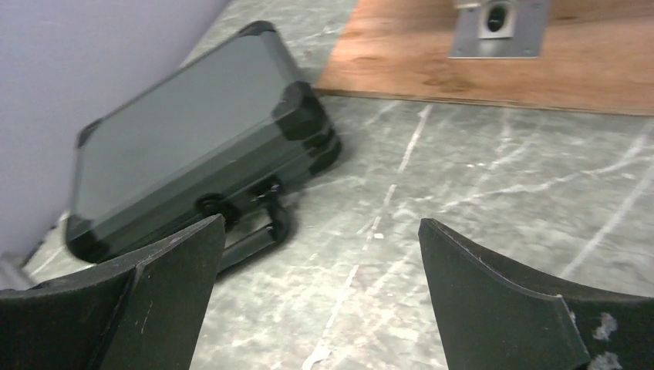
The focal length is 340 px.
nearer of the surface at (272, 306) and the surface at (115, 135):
the surface at (272, 306)
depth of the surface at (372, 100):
44.5 cm
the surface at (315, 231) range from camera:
37.9 cm
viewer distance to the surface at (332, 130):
37.6 cm
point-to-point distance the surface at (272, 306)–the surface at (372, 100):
28.3 cm
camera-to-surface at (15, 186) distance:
54.3 cm
